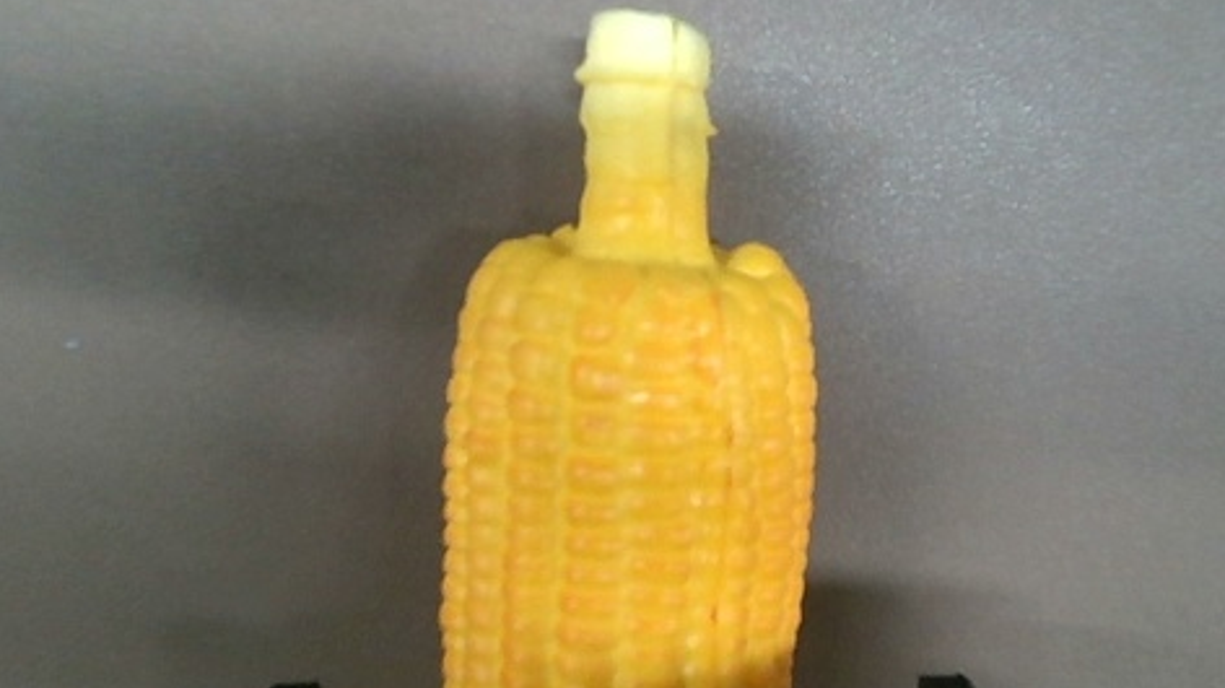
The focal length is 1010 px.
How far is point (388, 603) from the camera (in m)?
0.17
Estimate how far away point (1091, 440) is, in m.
0.16
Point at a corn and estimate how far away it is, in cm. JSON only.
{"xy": [629, 388], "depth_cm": 11.5}
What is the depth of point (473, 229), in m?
0.15
